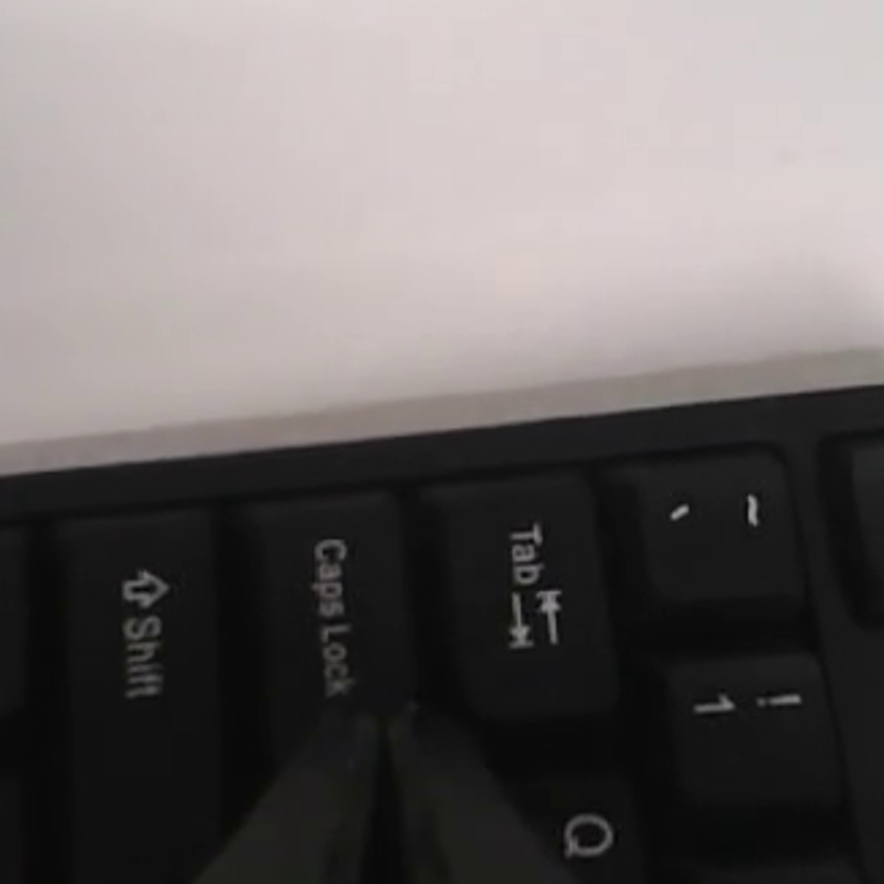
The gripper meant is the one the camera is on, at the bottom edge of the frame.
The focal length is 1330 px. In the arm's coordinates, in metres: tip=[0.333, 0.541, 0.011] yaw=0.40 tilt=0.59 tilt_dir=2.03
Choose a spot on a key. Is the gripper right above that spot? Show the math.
Key: at (524, 600)
Spot straight below the gripper: (382, 872)
Offset right in the picture ≈ 0.013 m
Offset up in the picture ≈ 0.026 m
Picture right, in the arm's axes = (cos(yaw), sin(yaw)) = (cos(0.40), sin(0.40)) = (0.921, 0.389)
Picture up, in the arm's axes = (-sin(yaw), cos(yaw)) = (-0.389, 0.921)
Move = offset right × picture right + offset up × picture up = 0.013 × (0.921, 0.389) + 0.026 × (-0.389, 0.921) = (0.002, 0.029) m
Target = tip + move = (0.333, 0.541) + (0.002, 0.029) = (0.335, 0.570) m
Length of the move = √(0.002² + 0.029²) = 0.029 m
Lined up (within 0.02 m)? 0.029 ≥ 0.02, so no
